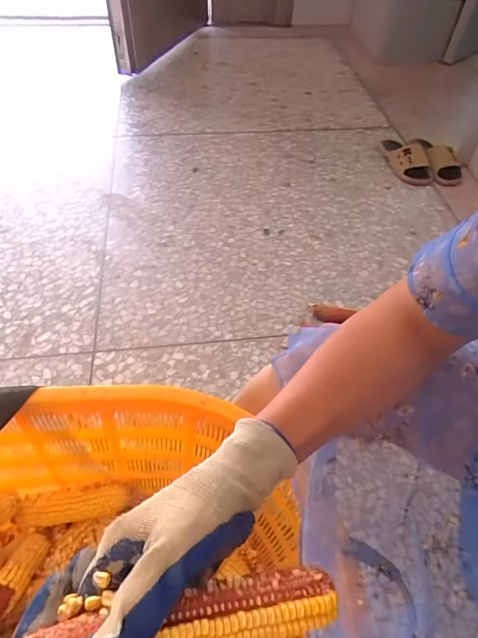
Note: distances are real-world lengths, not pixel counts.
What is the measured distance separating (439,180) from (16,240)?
1.366m

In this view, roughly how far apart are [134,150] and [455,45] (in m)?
1.602

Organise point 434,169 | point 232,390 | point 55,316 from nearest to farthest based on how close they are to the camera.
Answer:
point 232,390, point 55,316, point 434,169

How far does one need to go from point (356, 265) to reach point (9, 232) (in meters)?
1.002

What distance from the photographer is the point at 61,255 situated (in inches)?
46.31

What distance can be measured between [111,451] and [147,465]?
0.209ft

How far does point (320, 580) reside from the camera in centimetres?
26.7

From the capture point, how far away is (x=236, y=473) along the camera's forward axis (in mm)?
274

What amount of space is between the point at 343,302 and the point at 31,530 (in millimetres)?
819

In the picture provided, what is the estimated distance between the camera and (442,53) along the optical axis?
6.559ft

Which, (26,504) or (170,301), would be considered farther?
(170,301)

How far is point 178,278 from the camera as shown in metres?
1.125

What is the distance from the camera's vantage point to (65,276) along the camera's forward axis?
1126 millimetres

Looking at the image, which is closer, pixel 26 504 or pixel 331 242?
pixel 26 504

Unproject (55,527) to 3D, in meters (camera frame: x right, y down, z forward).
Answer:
(-0.285, 0.324, 0.664)

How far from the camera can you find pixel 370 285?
1.130 meters

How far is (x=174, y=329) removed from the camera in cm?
101.5

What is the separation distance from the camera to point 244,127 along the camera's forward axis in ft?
5.566

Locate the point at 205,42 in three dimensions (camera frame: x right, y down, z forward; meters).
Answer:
(-0.196, -1.631, 2.510)

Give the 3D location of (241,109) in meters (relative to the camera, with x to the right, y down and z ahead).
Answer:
(0.012, -0.883, 1.795)

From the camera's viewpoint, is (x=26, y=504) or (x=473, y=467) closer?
(x=473, y=467)

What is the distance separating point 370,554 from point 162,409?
28.5 centimetres

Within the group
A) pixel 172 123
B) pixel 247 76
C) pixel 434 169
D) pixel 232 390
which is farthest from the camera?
pixel 247 76
